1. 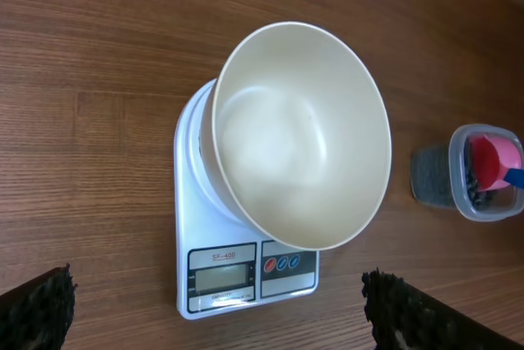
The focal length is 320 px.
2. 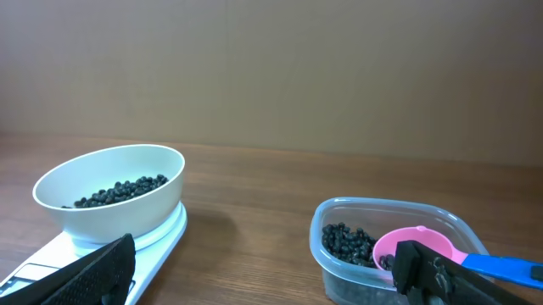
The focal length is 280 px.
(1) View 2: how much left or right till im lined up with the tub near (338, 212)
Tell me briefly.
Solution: Roughly 8.2cm to the right for the tub near (338, 212).
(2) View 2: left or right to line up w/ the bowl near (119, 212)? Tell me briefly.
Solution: For the bowl near (119, 212), it's left.
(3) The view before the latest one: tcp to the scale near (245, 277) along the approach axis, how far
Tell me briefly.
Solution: 14.8cm more.
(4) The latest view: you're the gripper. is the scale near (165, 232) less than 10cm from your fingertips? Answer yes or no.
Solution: No
